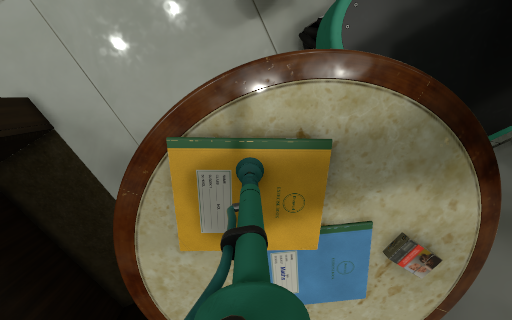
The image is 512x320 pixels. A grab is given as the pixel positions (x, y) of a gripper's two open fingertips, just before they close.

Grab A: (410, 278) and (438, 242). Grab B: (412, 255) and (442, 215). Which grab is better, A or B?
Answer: A

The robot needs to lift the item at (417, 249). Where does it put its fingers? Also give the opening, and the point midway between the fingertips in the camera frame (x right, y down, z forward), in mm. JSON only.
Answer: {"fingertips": [[395, 267], [426, 238]], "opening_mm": 65, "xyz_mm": [243, 147, 313]}

